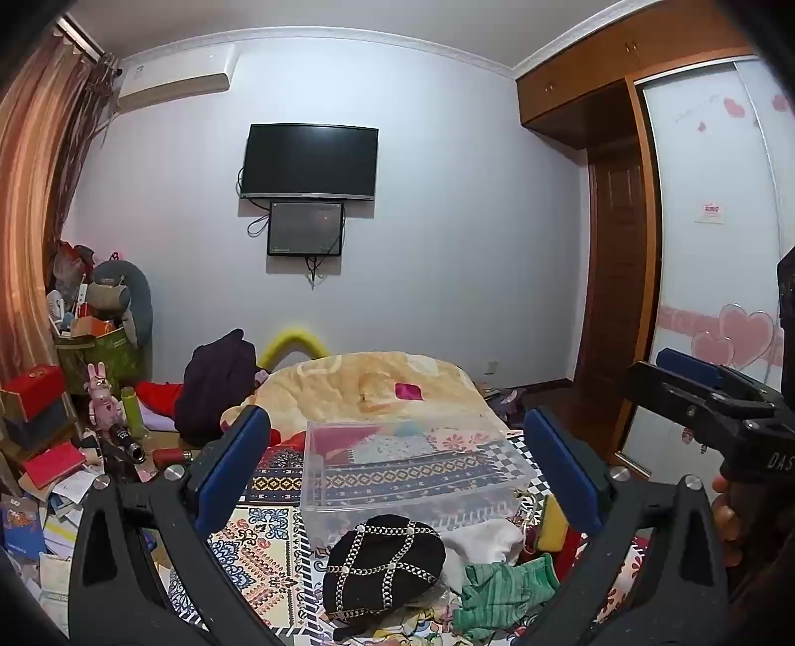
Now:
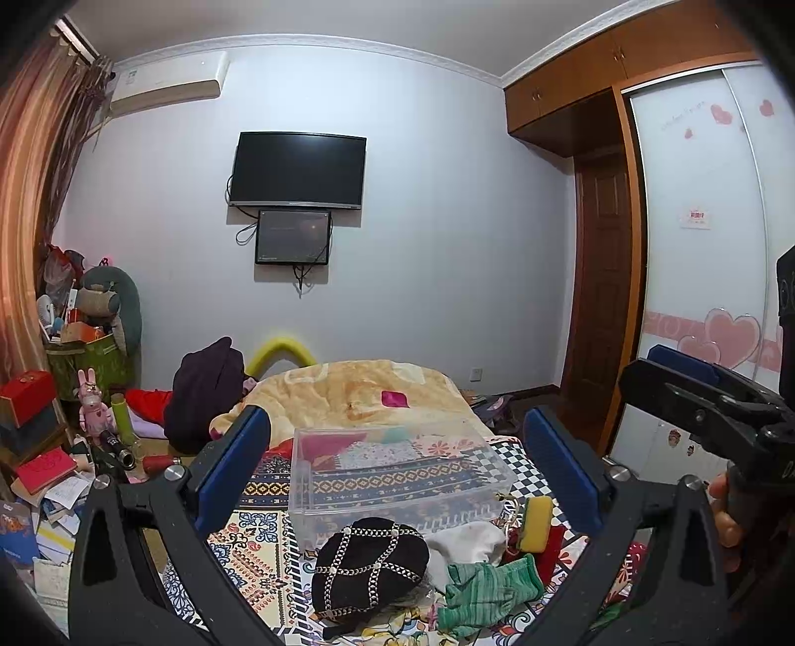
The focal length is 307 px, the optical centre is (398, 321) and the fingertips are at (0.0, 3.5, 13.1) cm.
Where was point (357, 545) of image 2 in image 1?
[370, 544]
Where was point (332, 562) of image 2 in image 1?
[344, 561]
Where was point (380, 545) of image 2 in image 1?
[395, 544]
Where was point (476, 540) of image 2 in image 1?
[493, 539]
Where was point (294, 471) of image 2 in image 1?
[306, 466]
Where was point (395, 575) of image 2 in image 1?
[410, 575]
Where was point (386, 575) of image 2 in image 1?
[400, 576]
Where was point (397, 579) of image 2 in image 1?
[412, 580]
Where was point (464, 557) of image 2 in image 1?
[481, 557]
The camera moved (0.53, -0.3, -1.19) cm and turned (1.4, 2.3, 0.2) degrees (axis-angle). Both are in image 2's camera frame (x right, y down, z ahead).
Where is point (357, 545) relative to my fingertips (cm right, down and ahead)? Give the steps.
Match in image 1: (370, 544)
Lens distortion: too large to triangulate
Estimated depth ≈ 23.4 cm
Right of the camera ≈ -4.0 cm
Down from the camera ≈ 21.5 cm
From the fingertips = (right, down, depth) - fingertips = (-4.0, 21.5, 23.4) - (0.0, 3.5, 13.1) = (-4.0, 18.0, 10.3) cm
Would closing now pinch that exact spot? no
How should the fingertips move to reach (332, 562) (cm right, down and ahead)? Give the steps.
Match in image 1: (344, 561)
Lens distortion: too large to triangulate
Estimated depth ≈ 21.6 cm
Right of the camera ≈ -6.2 cm
Down from the camera ≈ 22.7 cm
From the fingertips = (right, down, depth) - fingertips = (-6.2, 22.7, 21.6) - (0.0, 3.5, 13.1) = (-6.2, 19.2, 8.5) cm
Would closing now pinch that exact spot? no
